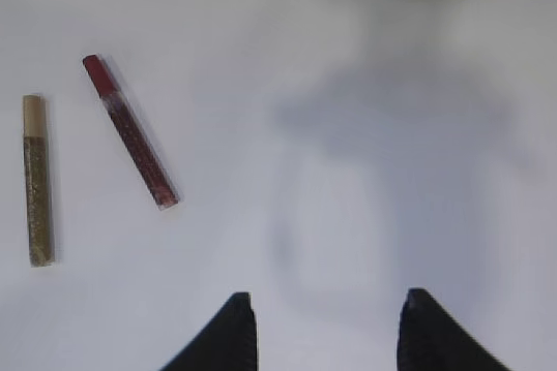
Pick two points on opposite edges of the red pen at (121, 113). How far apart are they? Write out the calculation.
Real span ≈ 13.0 cm
Opposite edges: (90, 55), (170, 206)
Span in pixels = √((170 − 90)² + (206 − 55)²) = 171 px
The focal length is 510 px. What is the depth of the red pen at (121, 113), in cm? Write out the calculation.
Depth = focal length × real span ÷ span in pixels = 510 × 13.0 ÷ 171 = 38.8 cm
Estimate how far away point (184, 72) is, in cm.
39.3
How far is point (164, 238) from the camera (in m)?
0.386
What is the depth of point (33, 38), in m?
0.401
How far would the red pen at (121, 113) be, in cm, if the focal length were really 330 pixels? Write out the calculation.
Depth = focal length × real span ÷ span in pixels = 330 × 13.0 ÷ 171 = 25.1 cm
